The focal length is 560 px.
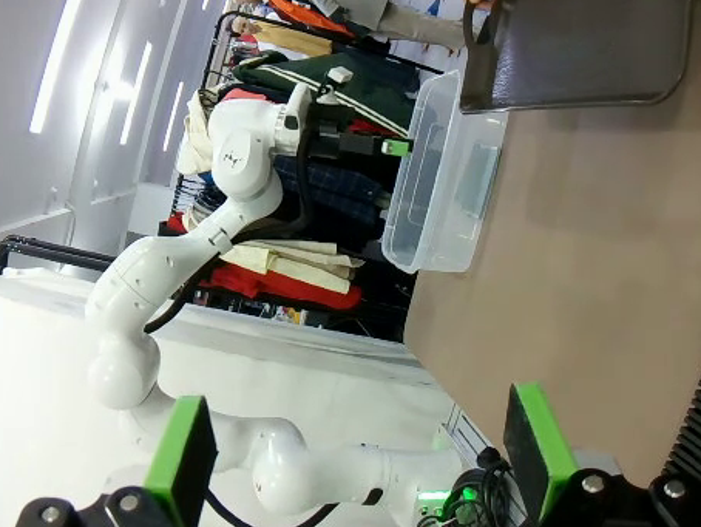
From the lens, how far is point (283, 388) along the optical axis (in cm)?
102.8

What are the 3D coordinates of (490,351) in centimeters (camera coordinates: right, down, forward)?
(18.6, 11.8, 73.1)

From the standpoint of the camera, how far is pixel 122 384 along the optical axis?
635mm

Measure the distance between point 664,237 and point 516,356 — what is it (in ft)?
0.894

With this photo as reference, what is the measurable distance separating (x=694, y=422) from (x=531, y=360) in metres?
0.266

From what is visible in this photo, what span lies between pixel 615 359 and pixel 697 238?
0.139 m

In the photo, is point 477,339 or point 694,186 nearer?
point 694,186

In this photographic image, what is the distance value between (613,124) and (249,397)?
0.781 m

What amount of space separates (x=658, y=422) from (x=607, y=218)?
8.50 inches

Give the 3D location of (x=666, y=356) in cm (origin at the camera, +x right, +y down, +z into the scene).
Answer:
(26.1, 7.8, 41.2)

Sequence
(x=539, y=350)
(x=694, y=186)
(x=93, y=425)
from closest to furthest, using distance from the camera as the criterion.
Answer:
1. (x=694, y=186)
2. (x=539, y=350)
3. (x=93, y=425)

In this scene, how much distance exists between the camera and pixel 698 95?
412 mm

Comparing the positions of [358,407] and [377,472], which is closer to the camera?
[377,472]

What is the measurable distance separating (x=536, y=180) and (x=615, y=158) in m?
0.162

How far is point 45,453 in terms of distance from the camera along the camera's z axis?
97.2cm

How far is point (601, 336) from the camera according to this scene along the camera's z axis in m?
0.507

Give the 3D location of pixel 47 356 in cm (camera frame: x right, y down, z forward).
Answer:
(-57.7, 18.0, 96.0)

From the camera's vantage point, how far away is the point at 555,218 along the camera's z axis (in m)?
0.632

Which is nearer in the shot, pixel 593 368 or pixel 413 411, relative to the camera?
pixel 593 368

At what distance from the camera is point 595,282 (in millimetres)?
535

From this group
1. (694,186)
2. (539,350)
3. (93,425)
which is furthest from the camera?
(93,425)

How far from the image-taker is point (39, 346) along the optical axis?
958 millimetres

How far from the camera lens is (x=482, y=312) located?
77.4 centimetres
